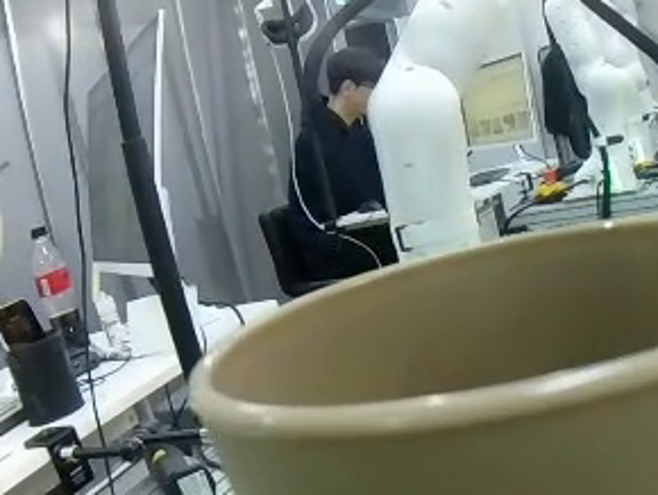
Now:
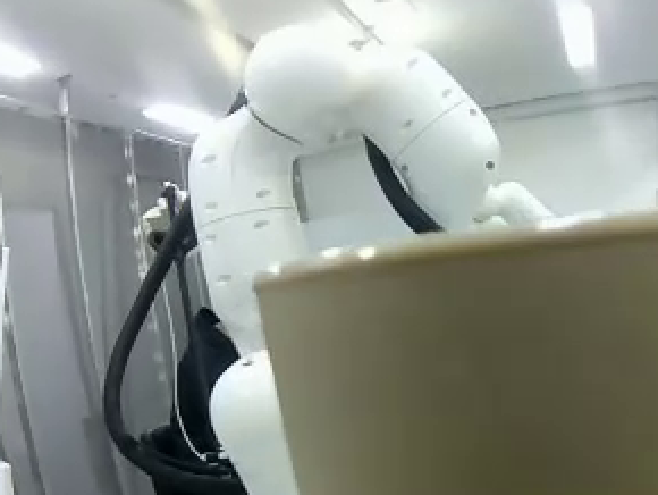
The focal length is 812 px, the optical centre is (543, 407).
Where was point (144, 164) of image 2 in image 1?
out of view
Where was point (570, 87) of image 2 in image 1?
out of view
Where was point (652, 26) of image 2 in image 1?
out of view
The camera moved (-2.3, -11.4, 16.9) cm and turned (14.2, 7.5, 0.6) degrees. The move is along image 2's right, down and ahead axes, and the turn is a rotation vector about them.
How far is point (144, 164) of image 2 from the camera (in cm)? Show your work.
Match in image 1: out of view, so can't triangulate
Depth ≈ 502.1 cm
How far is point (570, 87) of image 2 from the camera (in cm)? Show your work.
Match in image 1: out of view, so can't triangulate
Depth ≈ 547.0 cm
